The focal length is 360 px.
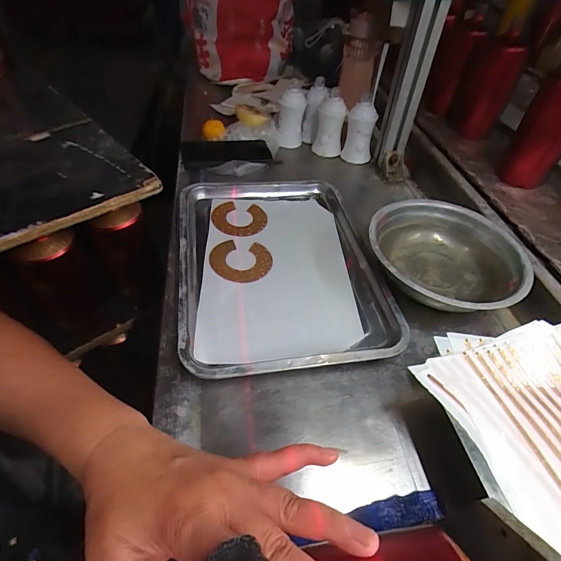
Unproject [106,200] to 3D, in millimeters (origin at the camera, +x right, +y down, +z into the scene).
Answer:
(-210, -97, 430)

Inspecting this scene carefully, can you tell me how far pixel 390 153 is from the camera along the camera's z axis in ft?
2.22

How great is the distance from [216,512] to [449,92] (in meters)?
0.90

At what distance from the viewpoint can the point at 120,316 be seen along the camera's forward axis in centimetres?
57.4

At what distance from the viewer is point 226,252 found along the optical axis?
1.630 ft

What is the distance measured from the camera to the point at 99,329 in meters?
0.56

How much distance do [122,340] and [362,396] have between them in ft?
1.50

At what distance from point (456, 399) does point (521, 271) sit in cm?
23.4

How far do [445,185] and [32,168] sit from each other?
0.66 m

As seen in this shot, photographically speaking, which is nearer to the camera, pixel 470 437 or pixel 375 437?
pixel 470 437

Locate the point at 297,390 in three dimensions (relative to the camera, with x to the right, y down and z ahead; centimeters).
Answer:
(1.7, 11.4, 36.9)

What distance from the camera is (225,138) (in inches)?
28.08

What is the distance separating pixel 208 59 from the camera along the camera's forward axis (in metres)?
0.95

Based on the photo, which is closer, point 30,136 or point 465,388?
point 465,388

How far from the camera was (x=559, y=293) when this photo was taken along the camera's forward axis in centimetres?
43.9

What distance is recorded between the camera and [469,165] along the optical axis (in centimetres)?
66.7

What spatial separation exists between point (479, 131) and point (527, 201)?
0.727 ft

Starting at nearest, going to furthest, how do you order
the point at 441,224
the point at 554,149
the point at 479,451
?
the point at 479,451 → the point at 441,224 → the point at 554,149

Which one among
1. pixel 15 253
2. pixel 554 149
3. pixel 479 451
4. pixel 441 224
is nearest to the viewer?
pixel 479 451

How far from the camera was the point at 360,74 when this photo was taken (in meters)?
0.69

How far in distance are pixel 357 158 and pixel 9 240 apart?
587mm

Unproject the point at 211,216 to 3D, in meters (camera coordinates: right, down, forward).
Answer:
(-0.108, -0.100, 0.553)

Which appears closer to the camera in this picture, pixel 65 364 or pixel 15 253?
pixel 65 364
